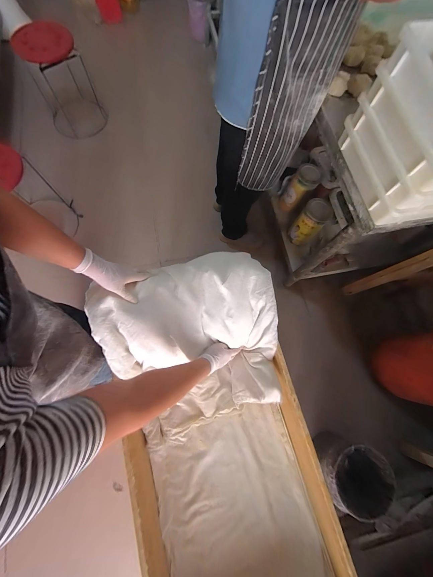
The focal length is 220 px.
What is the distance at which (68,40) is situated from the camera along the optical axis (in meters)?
1.353

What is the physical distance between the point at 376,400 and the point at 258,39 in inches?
60.73

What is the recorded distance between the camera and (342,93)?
0.702 m

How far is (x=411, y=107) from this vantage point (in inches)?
16.75

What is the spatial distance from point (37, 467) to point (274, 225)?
131.1 centimetres

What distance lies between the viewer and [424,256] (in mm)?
882

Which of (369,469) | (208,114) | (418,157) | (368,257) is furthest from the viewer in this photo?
(208,114)

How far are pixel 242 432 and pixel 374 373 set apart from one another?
38.73 inches

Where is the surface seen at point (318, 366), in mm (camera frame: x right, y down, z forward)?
(617, 470, 1348)

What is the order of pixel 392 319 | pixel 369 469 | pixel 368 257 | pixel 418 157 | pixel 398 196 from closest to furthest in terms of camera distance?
pixel 418 157 → pixel 398 196 → pixel 369 469 → pixel 392 319 → pixel 368 257

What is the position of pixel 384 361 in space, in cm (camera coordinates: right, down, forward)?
(89.9, 39.2, 119.1)

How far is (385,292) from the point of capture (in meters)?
1.274

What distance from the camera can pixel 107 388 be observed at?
0.345 metres

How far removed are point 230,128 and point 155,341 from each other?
882mm

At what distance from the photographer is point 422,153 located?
42.0cm

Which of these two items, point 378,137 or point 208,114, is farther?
point 208,114

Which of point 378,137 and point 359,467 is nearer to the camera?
point 378,137

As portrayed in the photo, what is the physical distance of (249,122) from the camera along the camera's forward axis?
679 mm

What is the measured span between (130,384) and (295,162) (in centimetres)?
150.3

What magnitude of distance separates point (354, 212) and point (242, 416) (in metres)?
0.677

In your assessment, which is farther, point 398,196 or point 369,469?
point 369,469

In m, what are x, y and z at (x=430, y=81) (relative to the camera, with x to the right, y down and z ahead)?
(0.372, -0.360, 0.388)

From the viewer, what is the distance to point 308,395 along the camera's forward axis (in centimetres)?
126.8
